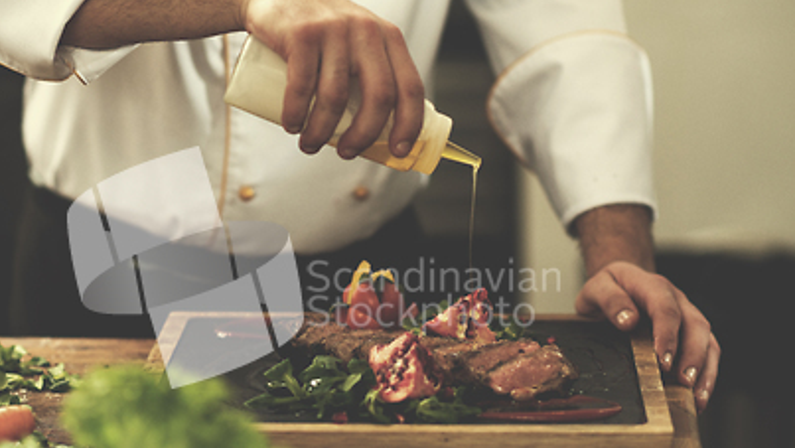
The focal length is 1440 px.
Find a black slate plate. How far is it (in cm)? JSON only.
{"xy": [571, 338], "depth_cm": 120.2}
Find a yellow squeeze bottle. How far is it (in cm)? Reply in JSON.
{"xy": [269, 105], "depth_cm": 104.2}
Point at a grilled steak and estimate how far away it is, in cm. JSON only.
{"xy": [448, 358], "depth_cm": 107.5}
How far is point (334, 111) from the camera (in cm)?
101.2
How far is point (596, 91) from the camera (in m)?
1.354
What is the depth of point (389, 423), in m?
1.007
